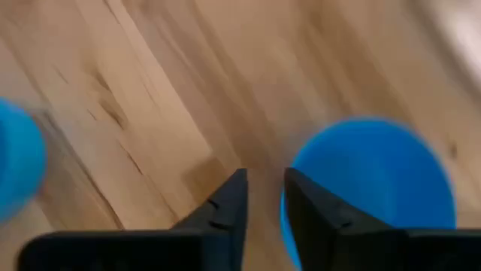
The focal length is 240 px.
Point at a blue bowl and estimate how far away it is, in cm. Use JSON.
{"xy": [366, 158], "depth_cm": 18.2}
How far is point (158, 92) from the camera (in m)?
0.20
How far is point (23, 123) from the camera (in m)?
0.17
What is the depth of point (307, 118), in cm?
21.3
